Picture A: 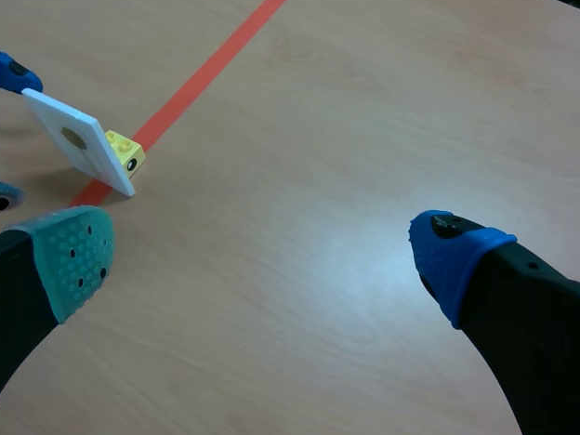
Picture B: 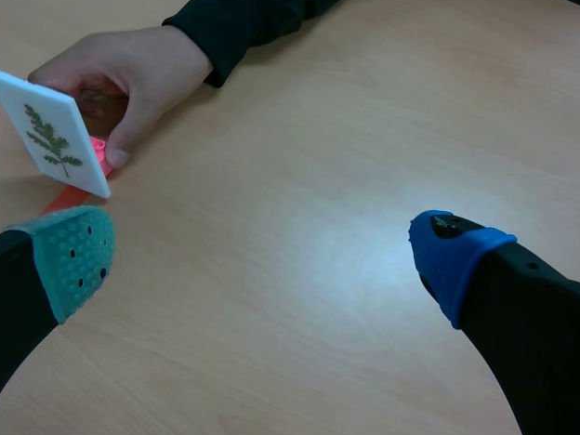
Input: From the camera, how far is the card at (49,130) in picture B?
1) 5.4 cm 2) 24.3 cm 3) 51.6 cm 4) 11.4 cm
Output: 2) 24.3 cm
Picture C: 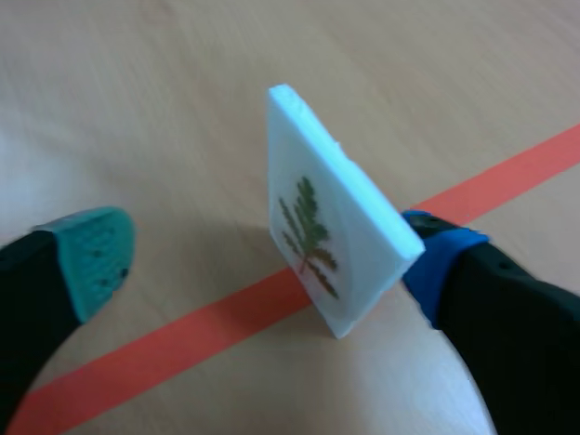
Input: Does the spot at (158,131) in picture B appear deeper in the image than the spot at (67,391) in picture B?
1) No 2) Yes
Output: 2) Yes
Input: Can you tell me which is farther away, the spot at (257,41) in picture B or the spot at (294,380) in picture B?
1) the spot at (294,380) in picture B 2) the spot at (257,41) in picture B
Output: 2) the spot at (257,41) in picture B
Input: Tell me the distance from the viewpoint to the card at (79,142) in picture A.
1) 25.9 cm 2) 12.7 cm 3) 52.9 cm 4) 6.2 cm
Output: 1) 25.9 cm
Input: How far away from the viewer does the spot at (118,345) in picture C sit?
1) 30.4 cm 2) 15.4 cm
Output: 2) 15.4 cm
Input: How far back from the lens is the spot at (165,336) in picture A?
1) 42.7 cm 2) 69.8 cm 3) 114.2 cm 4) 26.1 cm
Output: 4) 26.1 cm
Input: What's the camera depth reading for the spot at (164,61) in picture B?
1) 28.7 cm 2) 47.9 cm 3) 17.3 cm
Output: 1) 28.7 cm
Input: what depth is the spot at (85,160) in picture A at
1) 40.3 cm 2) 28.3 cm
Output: 2) 28.3 cm
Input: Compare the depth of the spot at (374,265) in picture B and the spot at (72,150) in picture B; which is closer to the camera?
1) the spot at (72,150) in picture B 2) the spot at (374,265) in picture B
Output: 1) the spot at (72,150) in picture B
